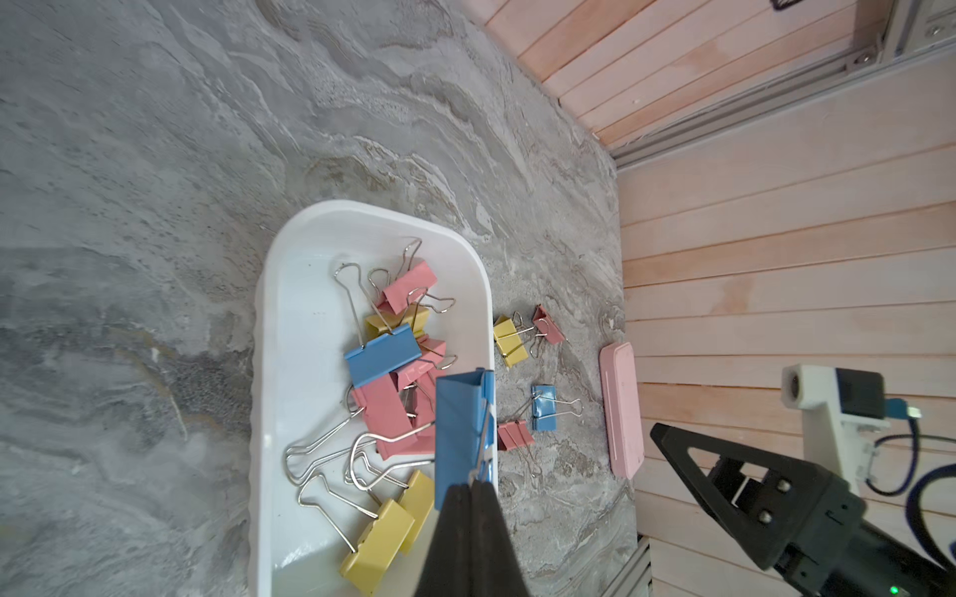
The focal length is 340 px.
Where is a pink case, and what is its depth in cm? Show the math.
Pixel: (620, 408)
Edge pixels: (614, 343), (629, 478)
Span in the image = √((629 − 614)² + (478 − 343)²) = 136 px
Actual span ≈ 20.7 cm
Depth = focal length × actual span ÷ span in the image = 340 × 20.7 ÷ 136 = 51.8 cm
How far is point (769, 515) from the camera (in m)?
0.203
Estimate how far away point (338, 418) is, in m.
0.235
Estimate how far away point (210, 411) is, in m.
0.188
